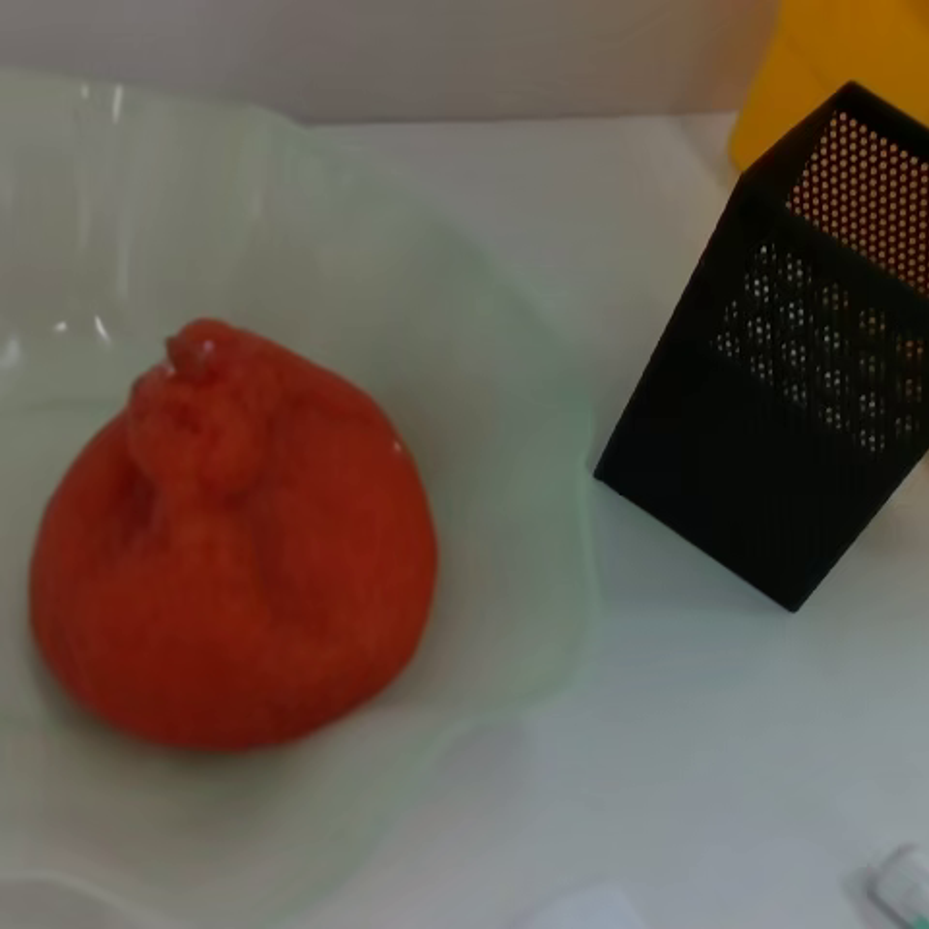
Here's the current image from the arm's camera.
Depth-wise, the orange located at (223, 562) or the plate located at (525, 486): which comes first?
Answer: the orange
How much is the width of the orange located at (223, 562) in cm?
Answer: ~8.0 cm
